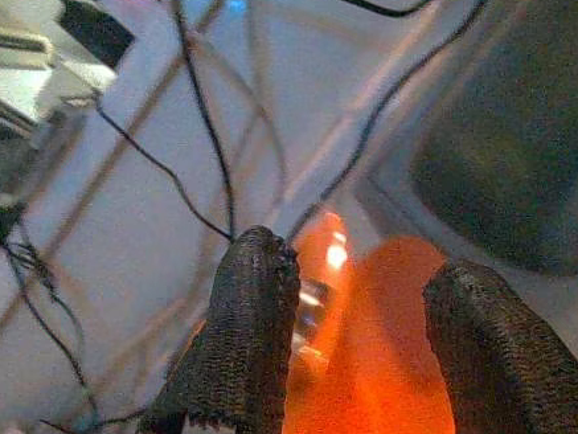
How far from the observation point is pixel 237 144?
545 millimetres

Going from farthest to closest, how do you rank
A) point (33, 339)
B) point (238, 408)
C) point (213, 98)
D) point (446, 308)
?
point (33, 339) → point (213, 98) → point (446, 308) → point (238, 408)

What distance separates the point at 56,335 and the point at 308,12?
43.7 cm

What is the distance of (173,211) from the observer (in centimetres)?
55.7

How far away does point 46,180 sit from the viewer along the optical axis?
0.543 metres

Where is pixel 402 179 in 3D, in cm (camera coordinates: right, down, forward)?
(8.9, -2.9, 41.9)

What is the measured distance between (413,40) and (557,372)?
50.6 cm

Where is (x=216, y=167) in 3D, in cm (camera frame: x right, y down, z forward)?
(-7.2, -4.8, 54.4)

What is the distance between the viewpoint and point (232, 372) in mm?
66

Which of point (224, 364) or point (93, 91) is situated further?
point (93, 91)

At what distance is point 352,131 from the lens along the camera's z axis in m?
0.553

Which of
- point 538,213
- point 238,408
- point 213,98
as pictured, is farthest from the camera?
point 213,98

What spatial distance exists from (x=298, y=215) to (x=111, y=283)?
0.703 feet

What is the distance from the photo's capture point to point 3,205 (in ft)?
1.698

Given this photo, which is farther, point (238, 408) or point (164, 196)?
point (164, 196)

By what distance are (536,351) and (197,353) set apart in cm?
4.4

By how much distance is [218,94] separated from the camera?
527mm

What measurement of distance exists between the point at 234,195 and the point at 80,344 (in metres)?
0.249

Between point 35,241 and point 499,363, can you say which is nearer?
point 499,363

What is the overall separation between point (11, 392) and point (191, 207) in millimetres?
319

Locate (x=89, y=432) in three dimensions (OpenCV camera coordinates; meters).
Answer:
(-0.234, 0.252, 0.620)

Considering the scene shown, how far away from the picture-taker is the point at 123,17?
0.577 metres

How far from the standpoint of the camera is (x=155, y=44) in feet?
1.685
